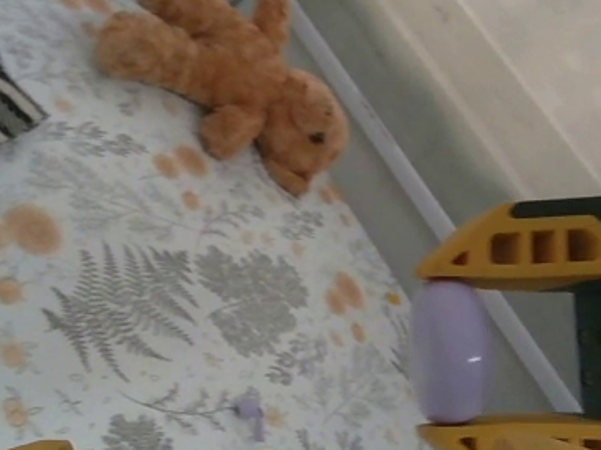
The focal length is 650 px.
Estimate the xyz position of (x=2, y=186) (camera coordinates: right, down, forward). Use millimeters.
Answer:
(-202, -26, 432)

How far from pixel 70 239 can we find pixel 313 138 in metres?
0.332

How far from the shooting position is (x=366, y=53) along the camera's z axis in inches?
36.70

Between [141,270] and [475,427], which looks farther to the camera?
[141,270]

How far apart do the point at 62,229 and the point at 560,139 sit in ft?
2.053

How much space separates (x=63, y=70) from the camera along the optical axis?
55.7 cm

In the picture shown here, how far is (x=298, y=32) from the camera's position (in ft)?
3.180

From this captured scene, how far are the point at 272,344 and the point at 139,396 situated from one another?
6.18 inches

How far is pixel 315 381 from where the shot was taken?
1.859ft

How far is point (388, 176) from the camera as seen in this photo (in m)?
0.927

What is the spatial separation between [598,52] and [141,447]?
693mm

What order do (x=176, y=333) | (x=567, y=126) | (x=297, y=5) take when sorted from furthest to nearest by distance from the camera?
(x=297, y=5) > (x=567, y=126) > (x=176, y=333)

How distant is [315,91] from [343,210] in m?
0.177

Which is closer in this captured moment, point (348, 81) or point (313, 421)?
point (313, 421)

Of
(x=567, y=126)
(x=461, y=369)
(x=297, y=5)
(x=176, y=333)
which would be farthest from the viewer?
(x=297, y=5)

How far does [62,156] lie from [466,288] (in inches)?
14.58

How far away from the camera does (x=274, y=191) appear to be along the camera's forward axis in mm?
711

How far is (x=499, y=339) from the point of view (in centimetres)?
87.6

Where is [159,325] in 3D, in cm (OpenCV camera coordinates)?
(-10.2, 7.3, 46.7)

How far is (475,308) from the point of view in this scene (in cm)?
21.2

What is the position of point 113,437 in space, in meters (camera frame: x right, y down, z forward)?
(-0.112, 0.128, 0.384)

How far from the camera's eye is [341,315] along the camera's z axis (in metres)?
0.665

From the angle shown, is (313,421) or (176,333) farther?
(313,421)
